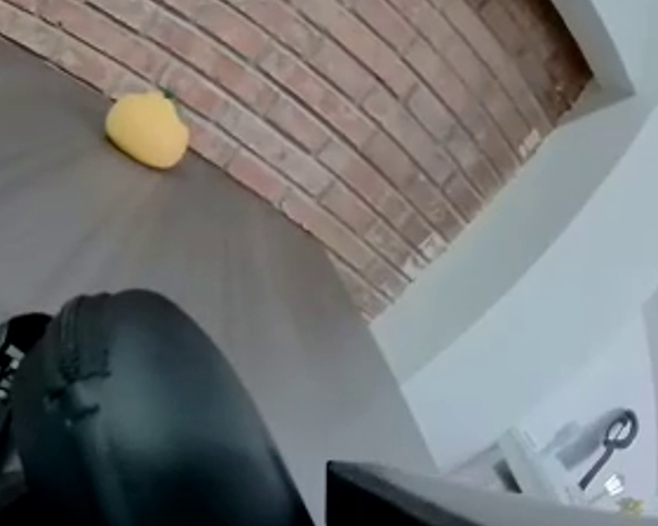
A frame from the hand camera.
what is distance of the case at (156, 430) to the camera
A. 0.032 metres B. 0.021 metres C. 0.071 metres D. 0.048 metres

C

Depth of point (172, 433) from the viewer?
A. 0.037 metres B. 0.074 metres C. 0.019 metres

B

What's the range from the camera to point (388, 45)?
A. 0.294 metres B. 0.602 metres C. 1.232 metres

B

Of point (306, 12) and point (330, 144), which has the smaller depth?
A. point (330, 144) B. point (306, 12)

B

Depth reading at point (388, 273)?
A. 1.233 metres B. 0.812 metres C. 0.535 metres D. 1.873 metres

B

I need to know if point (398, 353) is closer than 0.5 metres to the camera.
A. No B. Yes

A

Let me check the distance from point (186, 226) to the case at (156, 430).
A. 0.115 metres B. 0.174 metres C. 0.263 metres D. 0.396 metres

C

